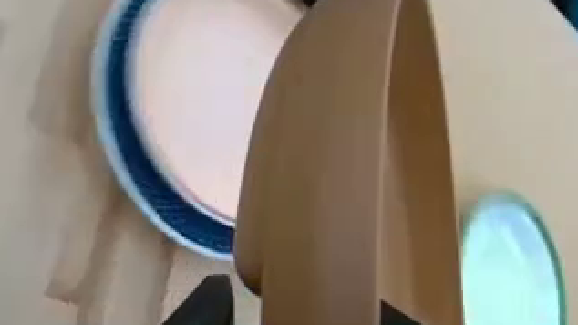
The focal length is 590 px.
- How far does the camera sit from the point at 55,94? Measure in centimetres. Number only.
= 38.3
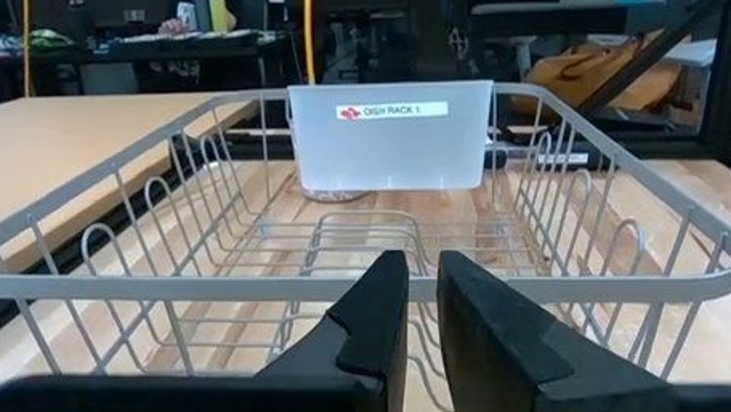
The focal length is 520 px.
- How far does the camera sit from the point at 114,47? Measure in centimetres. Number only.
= 208.4
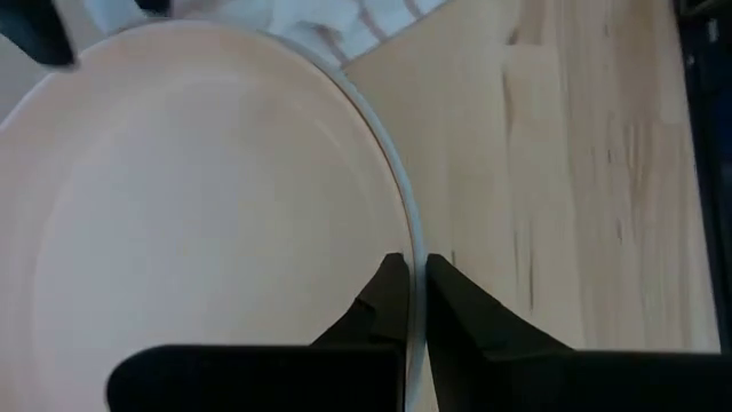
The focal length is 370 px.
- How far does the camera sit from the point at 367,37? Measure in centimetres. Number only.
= 26.0
